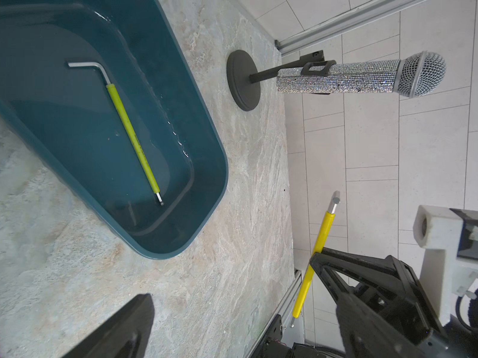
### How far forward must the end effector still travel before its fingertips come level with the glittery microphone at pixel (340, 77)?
26.9 centimetres.

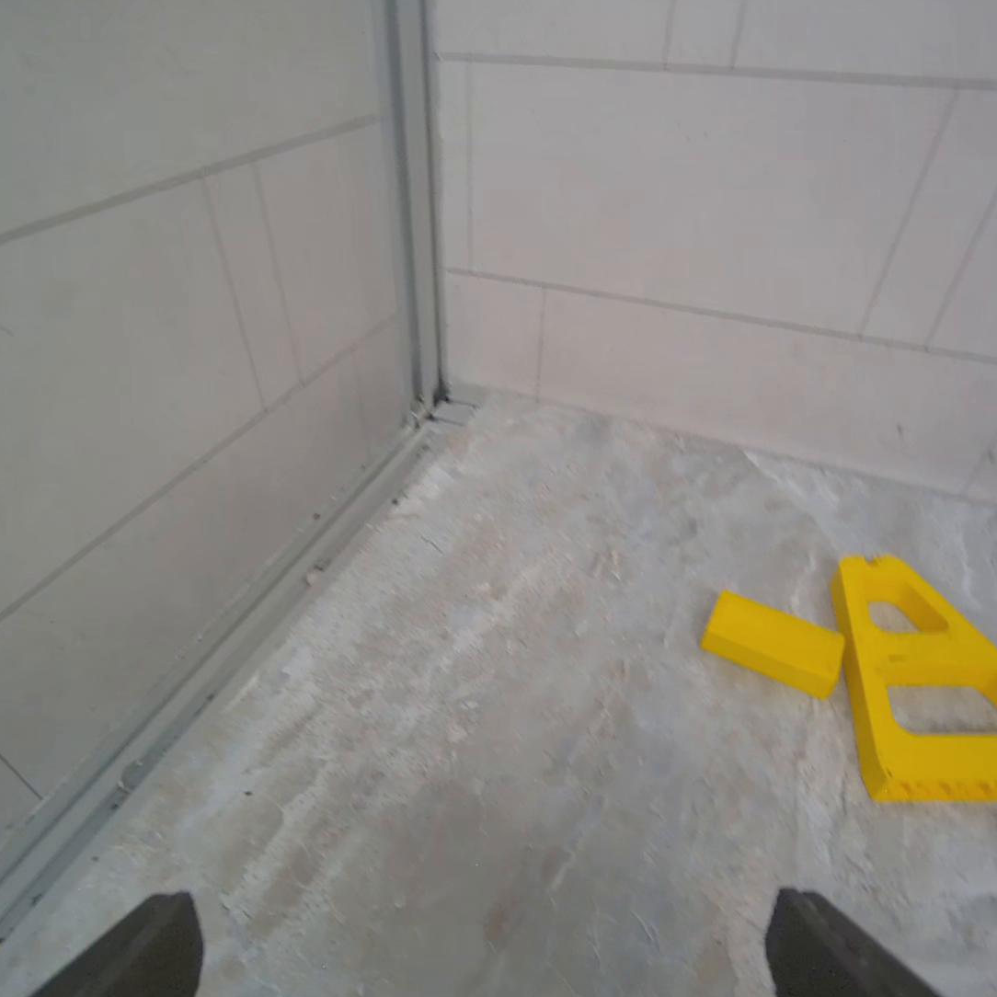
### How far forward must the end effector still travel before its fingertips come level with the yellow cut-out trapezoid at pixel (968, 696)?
16.3 centimetres.

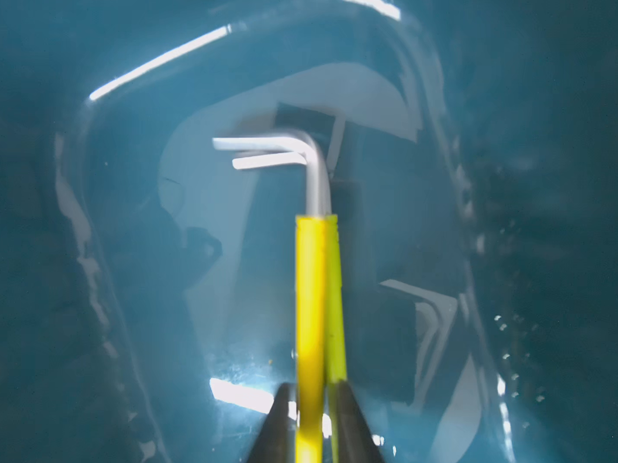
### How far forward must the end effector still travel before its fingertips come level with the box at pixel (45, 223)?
2.7 centimetres.

